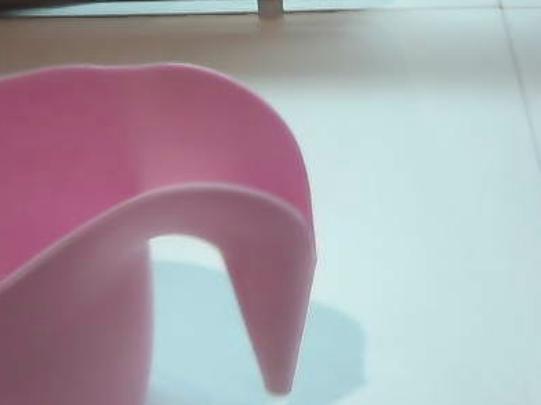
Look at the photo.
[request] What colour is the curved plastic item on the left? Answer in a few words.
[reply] Pink
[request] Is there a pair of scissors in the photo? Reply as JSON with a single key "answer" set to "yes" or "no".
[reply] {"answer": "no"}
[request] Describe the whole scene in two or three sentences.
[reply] A pink, curved container with an open top and a tapering, downward-pointing piece on its side fills the left part of the view. It is over a pale, smooth surface with a thin seam on the right and a soft shadow below the container. A dark band with a short upright piece runs along part of the top edge.
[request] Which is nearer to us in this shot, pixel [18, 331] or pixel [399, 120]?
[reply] pixel [18, 331]
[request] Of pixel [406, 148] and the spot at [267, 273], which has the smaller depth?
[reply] spot at [267, 273]
